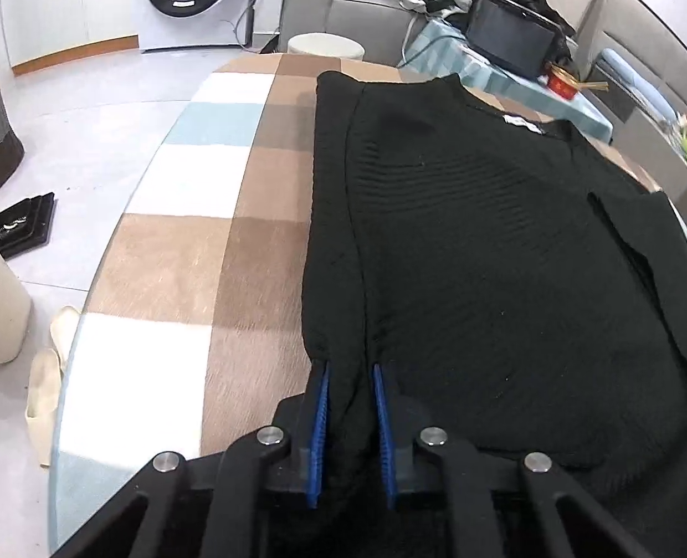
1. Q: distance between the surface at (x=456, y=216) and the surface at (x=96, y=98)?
180.5 cm.
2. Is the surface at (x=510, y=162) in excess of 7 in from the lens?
Yep.
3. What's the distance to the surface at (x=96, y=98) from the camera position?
116.6 cm.
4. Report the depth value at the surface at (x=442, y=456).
6.7 cm.
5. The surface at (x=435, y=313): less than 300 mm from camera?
Yep.
